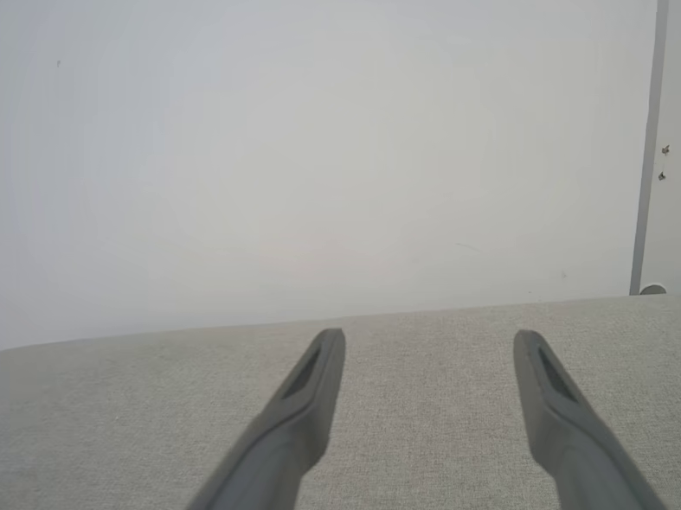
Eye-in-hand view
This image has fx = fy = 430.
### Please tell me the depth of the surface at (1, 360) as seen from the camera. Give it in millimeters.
653 mm

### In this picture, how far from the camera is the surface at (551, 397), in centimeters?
7.8 cm

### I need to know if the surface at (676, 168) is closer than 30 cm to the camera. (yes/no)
no

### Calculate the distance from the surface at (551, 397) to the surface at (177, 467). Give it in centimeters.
32.6 cm

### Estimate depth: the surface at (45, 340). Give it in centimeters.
86.8 cm

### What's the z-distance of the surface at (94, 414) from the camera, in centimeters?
42.7 cm

